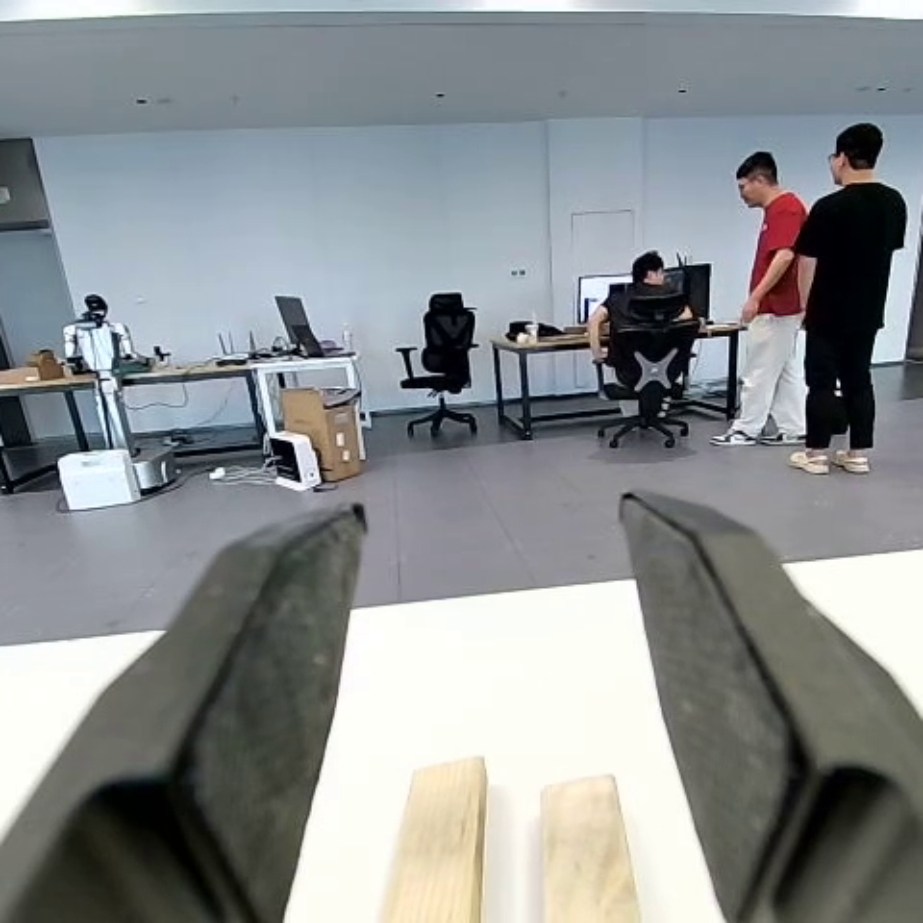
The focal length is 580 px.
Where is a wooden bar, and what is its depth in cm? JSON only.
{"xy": [437, 870], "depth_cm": 23.2}
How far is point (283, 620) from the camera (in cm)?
7.0
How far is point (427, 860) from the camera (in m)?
0.24
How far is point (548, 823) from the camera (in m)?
0.25
